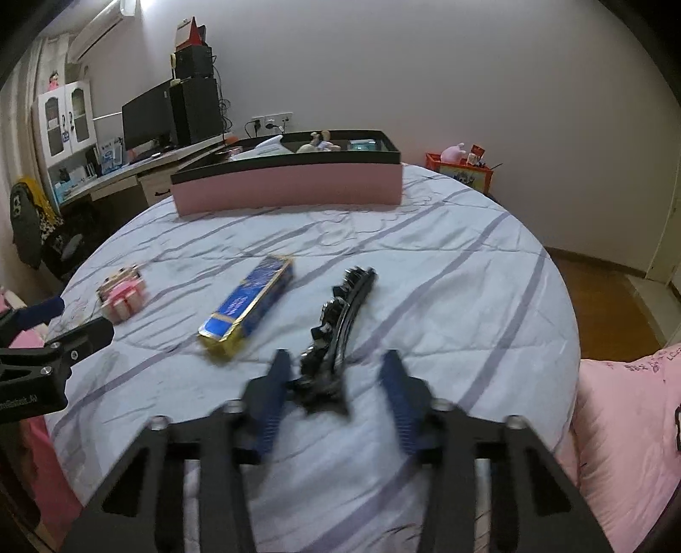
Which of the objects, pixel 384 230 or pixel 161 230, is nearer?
pixel 384 230

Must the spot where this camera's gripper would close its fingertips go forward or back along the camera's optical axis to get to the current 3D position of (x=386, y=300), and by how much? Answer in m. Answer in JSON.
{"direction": "forward", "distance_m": 0.022}

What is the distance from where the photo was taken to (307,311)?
0.150 meters

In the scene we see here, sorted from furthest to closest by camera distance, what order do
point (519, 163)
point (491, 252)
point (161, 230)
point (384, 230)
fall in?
point (519, 163) > point (161, 230) > point (384, 230) > point (491, 252)

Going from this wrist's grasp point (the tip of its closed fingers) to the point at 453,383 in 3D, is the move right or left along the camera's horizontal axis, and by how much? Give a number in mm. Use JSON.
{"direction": "right", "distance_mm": 53}

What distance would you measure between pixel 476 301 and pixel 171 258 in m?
0.245

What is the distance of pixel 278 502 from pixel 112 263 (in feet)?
0.938

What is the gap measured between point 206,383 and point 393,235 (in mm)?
173

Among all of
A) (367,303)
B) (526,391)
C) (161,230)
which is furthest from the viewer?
(161,230)

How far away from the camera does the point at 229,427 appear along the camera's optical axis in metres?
0.066

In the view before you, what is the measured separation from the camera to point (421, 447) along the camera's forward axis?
0.064 m

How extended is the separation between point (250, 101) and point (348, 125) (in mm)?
581

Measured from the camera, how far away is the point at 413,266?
17.5 cm

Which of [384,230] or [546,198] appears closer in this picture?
[384,230]

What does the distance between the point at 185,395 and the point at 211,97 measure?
5.005 ft

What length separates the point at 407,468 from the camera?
0.260 ft

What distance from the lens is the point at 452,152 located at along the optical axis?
1.051 meters

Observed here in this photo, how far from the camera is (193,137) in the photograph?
0.995 meters

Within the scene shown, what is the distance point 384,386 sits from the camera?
106 millimetres

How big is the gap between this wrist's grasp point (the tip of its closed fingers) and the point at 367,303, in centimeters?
4.1

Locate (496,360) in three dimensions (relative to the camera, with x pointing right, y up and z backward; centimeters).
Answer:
(8.1, -3.5, -11.1)

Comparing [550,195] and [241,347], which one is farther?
[550,195]

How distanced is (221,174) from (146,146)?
1761mm

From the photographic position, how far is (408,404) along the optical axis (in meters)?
0.078

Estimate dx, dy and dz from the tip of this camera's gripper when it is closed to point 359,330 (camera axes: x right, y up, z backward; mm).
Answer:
(12, 16, -6)

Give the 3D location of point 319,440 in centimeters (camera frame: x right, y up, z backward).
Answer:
(-0.6, -5.8, -9.1)

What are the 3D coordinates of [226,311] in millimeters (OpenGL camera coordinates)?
(-59, -11, -135)
